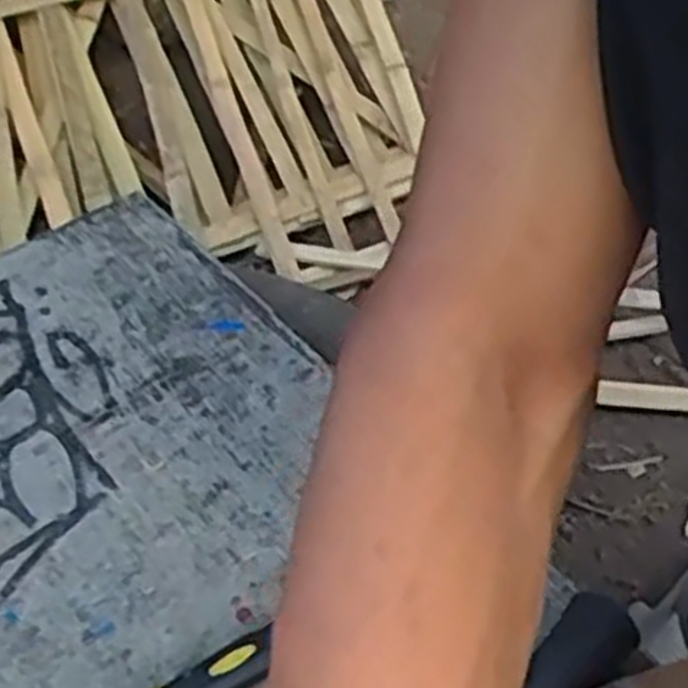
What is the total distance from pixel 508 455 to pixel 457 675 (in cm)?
5.9

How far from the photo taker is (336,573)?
0.901 feet

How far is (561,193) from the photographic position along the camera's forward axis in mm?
255

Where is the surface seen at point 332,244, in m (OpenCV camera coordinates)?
(-0.012, -0.106, 1.152)

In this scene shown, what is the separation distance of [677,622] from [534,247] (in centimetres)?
58.8

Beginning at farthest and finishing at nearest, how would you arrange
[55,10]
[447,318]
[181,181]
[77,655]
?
[55,10]
[181,181]
[77,655]
[447,318]

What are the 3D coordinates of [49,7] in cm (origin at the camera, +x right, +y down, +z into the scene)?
(-35.3, -40.4, 132.4)

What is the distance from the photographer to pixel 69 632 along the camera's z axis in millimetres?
533

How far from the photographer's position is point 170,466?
60.0 centimetres

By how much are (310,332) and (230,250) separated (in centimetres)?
39.7

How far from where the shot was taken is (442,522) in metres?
0.276

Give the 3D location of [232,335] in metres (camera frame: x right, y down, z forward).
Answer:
(-0.069, -0.005, 0.672)

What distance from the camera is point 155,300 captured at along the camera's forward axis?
2.316 feet

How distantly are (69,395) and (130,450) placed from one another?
62mm

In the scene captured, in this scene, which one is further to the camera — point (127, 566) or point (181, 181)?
point (181, 181)

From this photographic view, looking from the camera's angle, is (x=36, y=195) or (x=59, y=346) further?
(x=36, y=195)

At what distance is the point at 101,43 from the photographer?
133.5 centimetres

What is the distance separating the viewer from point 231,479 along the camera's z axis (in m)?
0.590

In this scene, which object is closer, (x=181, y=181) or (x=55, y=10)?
(x=181, y=181)

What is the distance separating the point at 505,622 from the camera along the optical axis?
287 mm

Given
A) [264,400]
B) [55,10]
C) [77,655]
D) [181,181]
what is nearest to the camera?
[77,655]

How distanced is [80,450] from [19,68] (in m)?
0.802

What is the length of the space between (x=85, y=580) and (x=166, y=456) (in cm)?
8.4
